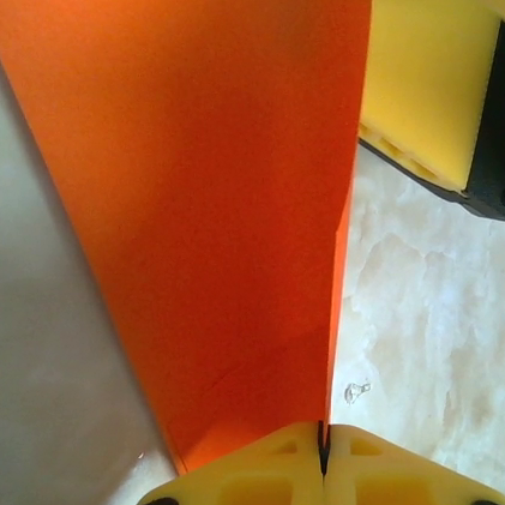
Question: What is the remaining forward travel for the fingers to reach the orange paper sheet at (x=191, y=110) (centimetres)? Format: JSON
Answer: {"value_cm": 2.0}

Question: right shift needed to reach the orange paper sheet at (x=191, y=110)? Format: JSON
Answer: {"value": false}

